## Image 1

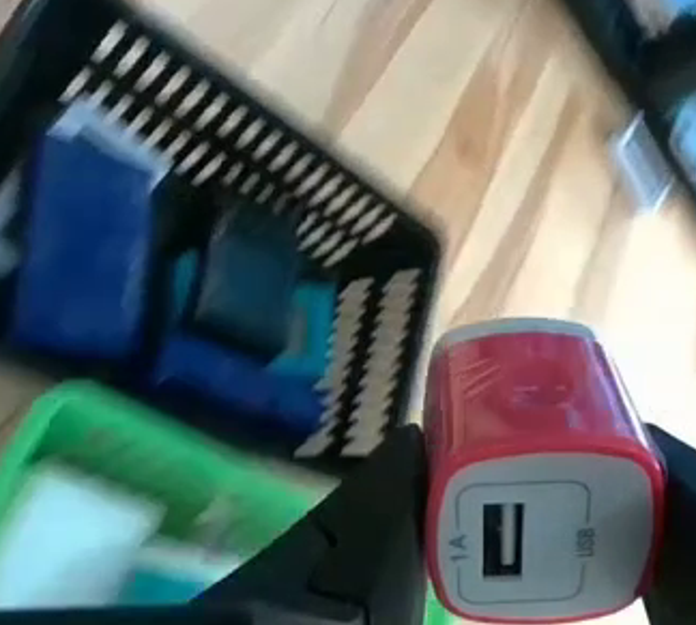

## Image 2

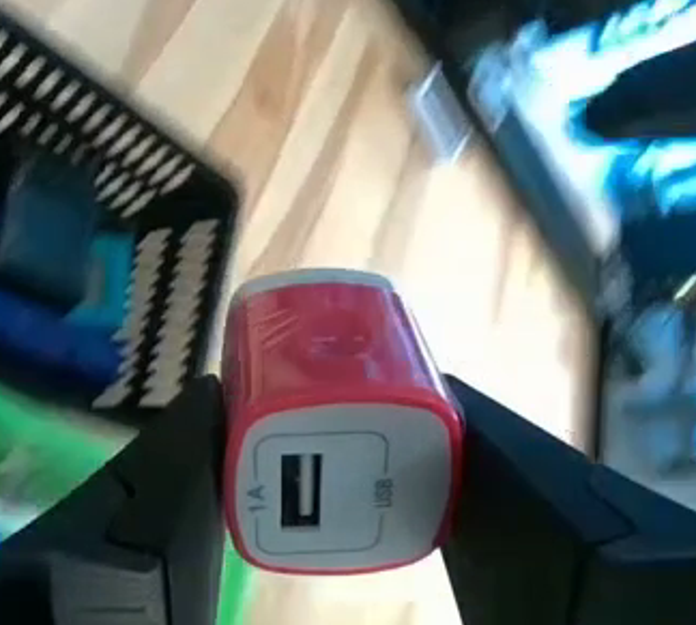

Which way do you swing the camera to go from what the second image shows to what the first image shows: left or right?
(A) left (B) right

A

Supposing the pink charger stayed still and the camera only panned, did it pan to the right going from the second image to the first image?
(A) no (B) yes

A

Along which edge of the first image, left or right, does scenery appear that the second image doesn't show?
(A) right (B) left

B

